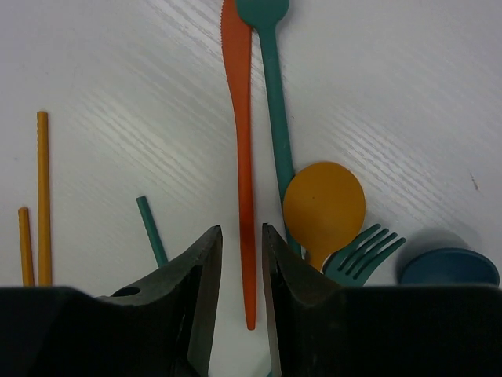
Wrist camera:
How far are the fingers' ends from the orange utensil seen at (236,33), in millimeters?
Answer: 91
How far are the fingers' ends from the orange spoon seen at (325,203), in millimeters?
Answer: 42
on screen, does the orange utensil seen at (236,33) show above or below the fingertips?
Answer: above
